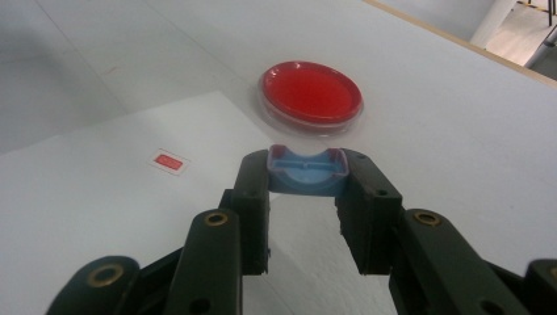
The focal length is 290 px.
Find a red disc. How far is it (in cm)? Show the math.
Position in the image: (308, 89)
Edges: (263, 76), (360, 109)
Apparent size = sqrt((360 - 263)^2 + (109 - 76)^2) = 102 px
Physical size ≈ 7.4 cm
Distance from the camera = focal length * physical size / apparent size = 290 * 7.4 / 102 = 21.0 cm
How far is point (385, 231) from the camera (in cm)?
7.2
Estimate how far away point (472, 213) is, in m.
0.171
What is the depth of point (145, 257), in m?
0.122
